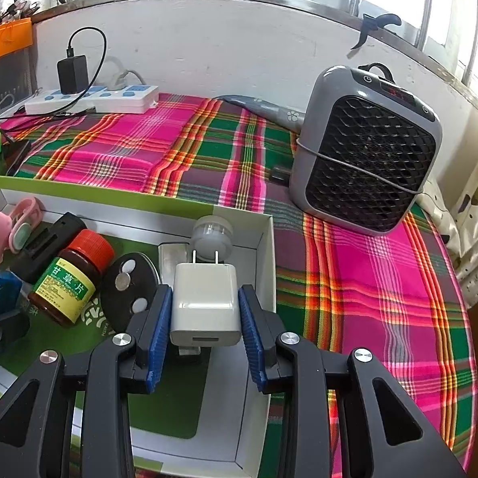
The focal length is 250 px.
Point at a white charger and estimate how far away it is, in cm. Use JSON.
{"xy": [205, 314], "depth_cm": 10.3}
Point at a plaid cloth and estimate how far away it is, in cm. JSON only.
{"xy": [386, 294], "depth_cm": 15.6}
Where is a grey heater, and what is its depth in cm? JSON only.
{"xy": [369, 141], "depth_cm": 13.9}
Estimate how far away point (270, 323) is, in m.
0.089
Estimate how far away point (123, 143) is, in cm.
26.5
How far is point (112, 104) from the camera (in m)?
0.323
